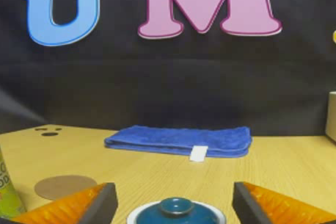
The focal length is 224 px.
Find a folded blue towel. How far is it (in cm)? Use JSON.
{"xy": [179, 140], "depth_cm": 53.1}
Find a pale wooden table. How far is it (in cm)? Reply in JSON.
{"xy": [291, 176], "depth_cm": 32.6}
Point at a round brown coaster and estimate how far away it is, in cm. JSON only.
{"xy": [65, 187], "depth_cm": 29.2}
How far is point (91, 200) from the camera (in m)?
0.113
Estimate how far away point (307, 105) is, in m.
0.531
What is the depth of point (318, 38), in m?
0.462
